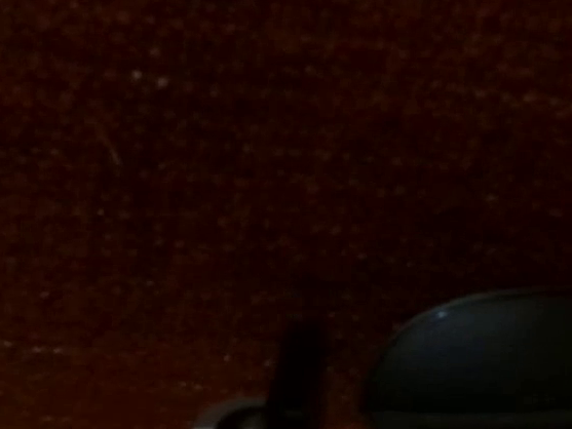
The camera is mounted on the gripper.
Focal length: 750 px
In this picture, how far from the camera is the surface at column 109, row 177? Roughly is fine. Answer: About 0.15m.
At what distance from the camera does the surface at column 30, row 60 appear? Roughly is fine. Answer: About 0.14m.
How far does the camera sit from the surface at column 382, row 156? Roughly is fine. Answer: About 0.14m.
Distance of the surface at column 237, row 48 relative to the surface at column 356, row 158? Roughly is fine. Answer: About 0.03m.
How far from the surface at column 526, row 406 is the surface at column 30, row 60? Roughly is fine. Answer: About 0.11m.
i need the depth for the surface at column 356, row 158
Roughly is fine. Answer: About 0.14m.
